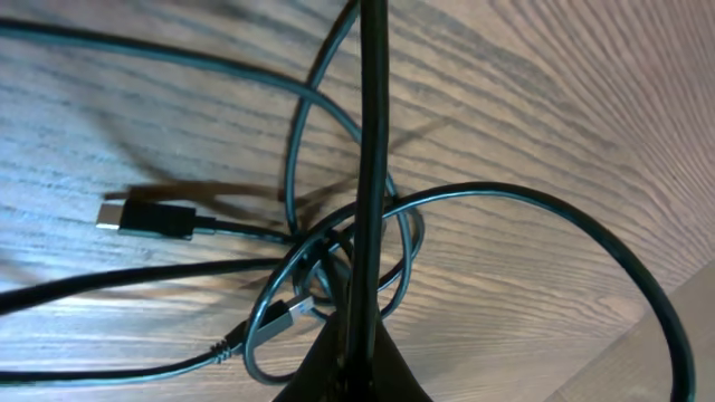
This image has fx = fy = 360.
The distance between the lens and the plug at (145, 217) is 5in.
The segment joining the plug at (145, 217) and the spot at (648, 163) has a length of 13in.
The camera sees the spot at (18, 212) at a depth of 4in.
